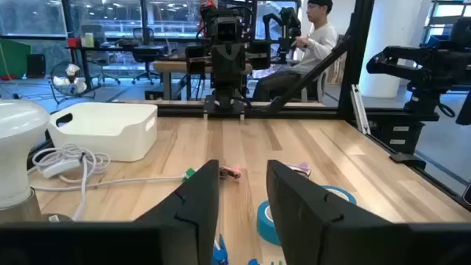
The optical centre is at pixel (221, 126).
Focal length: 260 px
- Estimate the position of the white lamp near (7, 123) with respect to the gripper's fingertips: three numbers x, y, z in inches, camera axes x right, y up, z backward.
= [-7.7, 0.9, -4.3]
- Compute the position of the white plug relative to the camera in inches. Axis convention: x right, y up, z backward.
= [-10.2, -2.6, -17.2]
